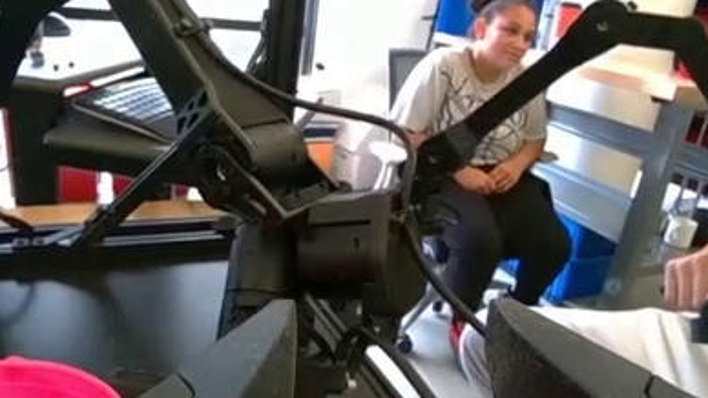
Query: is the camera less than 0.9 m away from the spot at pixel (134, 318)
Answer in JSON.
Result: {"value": true}
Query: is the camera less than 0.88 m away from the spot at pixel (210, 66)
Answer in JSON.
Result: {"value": true}
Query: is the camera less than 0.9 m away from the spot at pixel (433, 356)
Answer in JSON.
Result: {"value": false}
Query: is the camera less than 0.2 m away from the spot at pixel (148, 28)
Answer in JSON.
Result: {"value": false}
